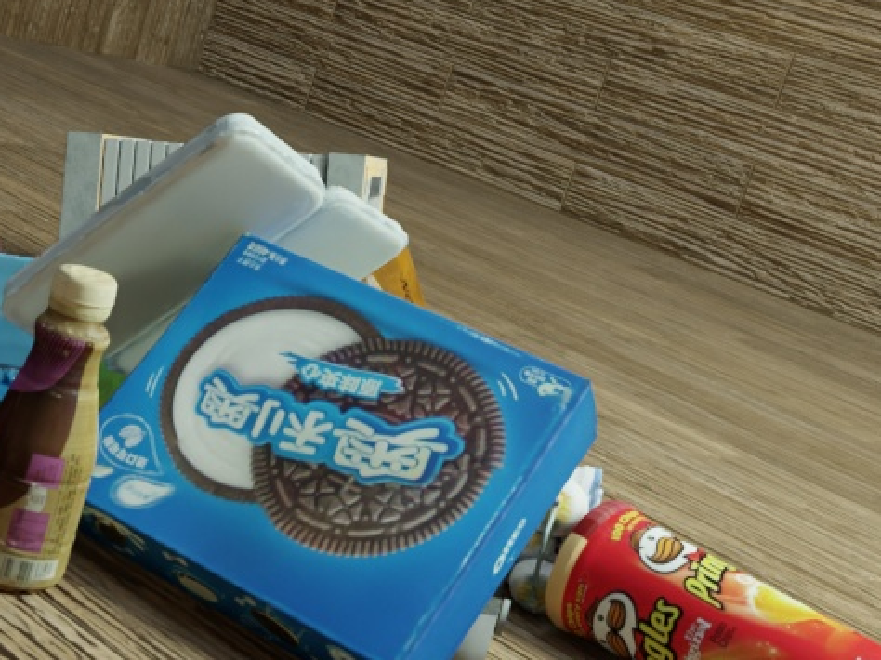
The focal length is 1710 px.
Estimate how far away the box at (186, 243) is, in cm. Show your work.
Edges: (2, 312), (391, 218)
Real size ≈ 24.9 cm
Size in the image = sqrt((391 - 2)^2 + (312 - 218)^2) = 400 px
Depth = focal length * real size / size in the image = 1710 * 24.9 / 400 = 106.4 cm
